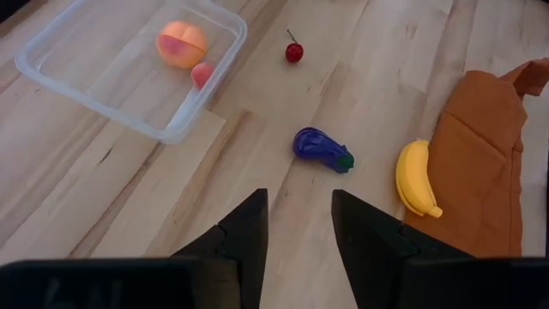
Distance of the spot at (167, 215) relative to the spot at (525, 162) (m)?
Approx. 0.485 m
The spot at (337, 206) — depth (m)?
Approx. 0.099 m
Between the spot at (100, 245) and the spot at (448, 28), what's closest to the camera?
The spot at (100, 245)
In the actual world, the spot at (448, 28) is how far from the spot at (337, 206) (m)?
Approx. 0.533 m
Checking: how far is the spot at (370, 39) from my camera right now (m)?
Approx. 0.418 m
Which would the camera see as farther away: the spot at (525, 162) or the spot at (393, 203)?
The spot at (525, 162)
